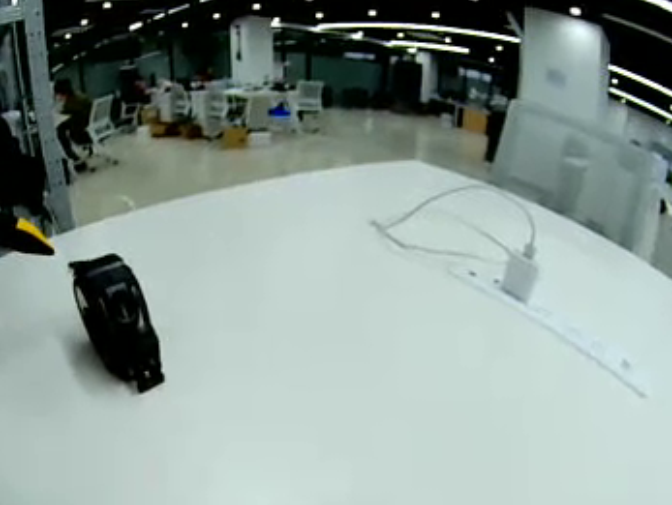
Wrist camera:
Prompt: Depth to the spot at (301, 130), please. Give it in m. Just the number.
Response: 4.464

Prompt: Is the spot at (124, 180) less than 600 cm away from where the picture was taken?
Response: yes

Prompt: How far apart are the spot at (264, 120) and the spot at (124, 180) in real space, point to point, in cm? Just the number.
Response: 162.2

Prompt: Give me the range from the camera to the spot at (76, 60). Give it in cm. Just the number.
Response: 417.1

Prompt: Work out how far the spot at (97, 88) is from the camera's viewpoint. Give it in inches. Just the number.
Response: 174.5

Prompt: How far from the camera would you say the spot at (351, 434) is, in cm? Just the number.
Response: 25.8

